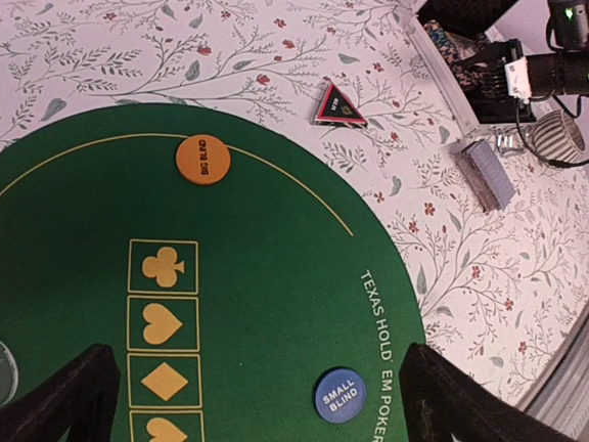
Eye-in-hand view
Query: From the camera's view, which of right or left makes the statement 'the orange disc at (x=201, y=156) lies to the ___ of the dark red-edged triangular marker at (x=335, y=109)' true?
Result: left
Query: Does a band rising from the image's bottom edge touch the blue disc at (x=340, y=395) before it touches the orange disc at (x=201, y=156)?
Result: yes
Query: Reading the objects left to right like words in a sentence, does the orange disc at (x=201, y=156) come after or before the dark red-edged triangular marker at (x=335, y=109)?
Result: before
